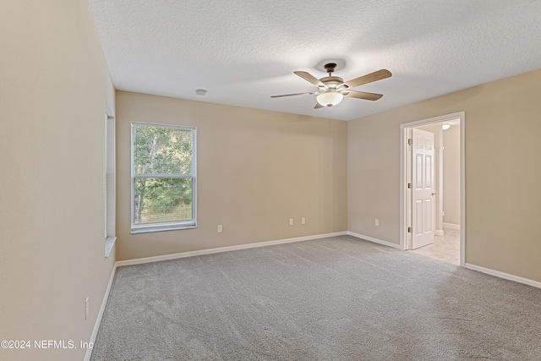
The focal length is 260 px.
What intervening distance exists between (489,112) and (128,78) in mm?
4732

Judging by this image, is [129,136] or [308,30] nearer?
[308,30]

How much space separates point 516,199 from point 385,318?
2.40m

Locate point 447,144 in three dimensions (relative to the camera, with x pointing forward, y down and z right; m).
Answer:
(6.62, -0.89, 4.46)

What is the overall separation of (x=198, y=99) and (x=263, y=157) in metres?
1.50

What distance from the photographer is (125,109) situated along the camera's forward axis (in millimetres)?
3830

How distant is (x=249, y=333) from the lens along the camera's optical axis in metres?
2.16

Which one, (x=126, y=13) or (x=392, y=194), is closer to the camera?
(x=126, y=13)

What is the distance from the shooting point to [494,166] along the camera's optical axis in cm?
345

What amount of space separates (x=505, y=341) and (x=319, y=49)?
2917mm

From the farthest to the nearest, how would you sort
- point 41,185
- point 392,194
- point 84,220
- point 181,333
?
point 392,194
point 181,333
point 84,220
point 41,185

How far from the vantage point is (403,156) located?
15.3 ft

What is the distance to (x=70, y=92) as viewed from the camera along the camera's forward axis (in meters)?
1.52

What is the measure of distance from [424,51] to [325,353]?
288 centimetres

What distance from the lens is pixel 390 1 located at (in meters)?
1.89

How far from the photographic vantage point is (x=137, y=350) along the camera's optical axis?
76.7 inches

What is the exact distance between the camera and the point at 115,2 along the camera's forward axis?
1919 mm

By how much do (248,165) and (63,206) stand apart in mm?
3435

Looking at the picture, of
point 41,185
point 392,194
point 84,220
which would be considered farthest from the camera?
point 392,194

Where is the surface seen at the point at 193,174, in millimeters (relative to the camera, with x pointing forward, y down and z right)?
(4320, -97, -1257)

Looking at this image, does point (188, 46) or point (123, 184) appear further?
point (123, 184)

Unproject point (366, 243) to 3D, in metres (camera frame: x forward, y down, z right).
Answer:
(5.11, 1.22, 1.86)

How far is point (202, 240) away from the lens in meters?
4.33
